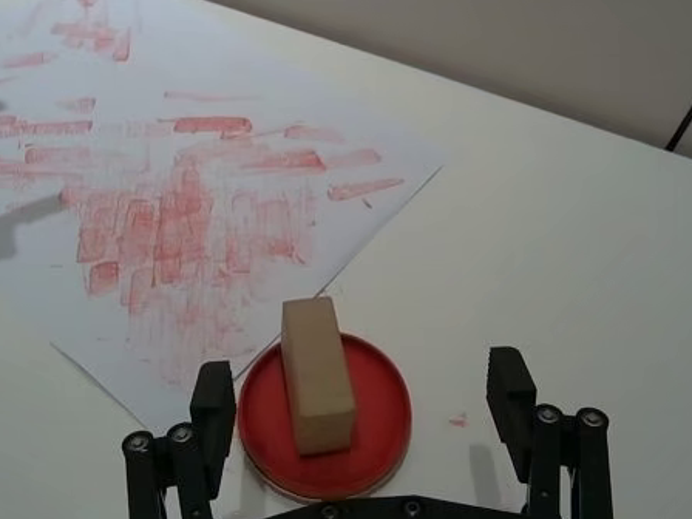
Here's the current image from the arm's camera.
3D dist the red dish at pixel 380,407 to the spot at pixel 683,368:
0.141 m.
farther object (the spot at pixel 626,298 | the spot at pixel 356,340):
The spot at pixel 626,298.
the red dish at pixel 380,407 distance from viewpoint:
0.236 m.
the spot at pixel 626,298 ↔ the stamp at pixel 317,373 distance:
0.171 m.
